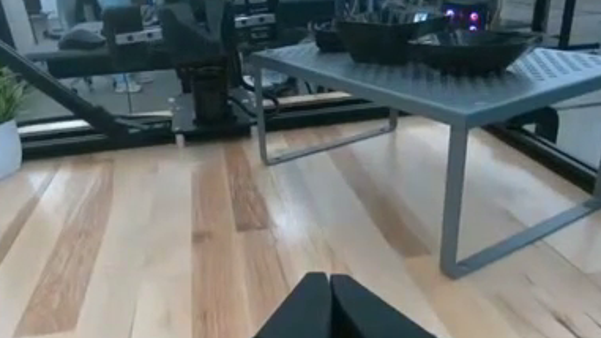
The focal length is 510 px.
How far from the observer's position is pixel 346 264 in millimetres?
428

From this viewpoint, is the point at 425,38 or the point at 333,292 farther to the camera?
the point at 425,38

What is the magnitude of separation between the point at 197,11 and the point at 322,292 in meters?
0.511

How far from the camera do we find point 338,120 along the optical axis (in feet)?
2.574

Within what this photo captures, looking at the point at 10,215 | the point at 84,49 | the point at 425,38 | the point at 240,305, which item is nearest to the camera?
the point at 240,305

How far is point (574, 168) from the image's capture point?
546 mm

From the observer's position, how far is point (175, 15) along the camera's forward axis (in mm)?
526

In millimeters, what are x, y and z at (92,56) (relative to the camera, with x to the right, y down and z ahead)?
(-483, -260, 1172)

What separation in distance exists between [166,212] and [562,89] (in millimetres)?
384

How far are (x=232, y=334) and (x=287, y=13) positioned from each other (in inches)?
40.39

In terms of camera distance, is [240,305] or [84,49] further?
[84,49]

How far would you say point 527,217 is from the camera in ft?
1.594

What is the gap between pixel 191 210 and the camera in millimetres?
536

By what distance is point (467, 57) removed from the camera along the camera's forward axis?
415mm

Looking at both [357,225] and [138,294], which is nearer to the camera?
[138,294]

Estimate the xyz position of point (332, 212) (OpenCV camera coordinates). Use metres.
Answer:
(0.032, 0.045, 0.518)

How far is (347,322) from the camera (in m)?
0.081

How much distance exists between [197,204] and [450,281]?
0.913ft

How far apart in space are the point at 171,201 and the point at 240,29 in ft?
0.689

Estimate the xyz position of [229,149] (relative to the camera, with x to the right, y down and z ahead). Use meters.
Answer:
(-0.099, -0.027, 0.705)

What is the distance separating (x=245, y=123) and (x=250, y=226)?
0.269 meters

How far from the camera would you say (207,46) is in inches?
21.97

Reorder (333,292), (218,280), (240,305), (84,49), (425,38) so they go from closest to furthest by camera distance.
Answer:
(333,292) → (240,305) → (218,280) → (425,38) → (84,49)
